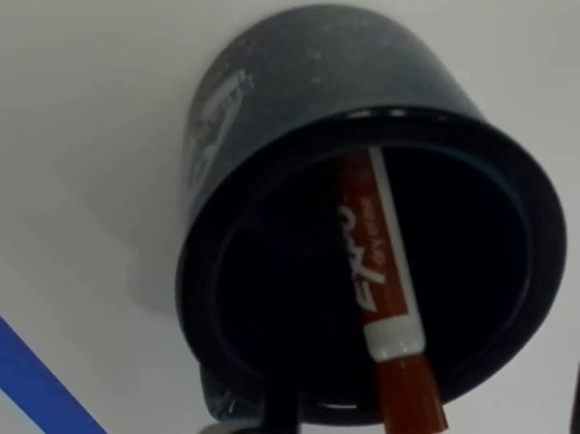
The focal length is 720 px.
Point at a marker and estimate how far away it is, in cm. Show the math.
Location: (380, 244)
Edges: (361, 310), (414, 297)
Span in the image = sqrt((414 - 361)^2 + (310 - 297)^2) = 55 px
True span: about 1.5 cm
Depth = focal length * true span / span in the image = 720 * 1.5 / 55 = 19.6 cm
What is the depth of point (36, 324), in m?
0.288
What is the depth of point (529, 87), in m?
0.253
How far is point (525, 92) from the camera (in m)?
0.254
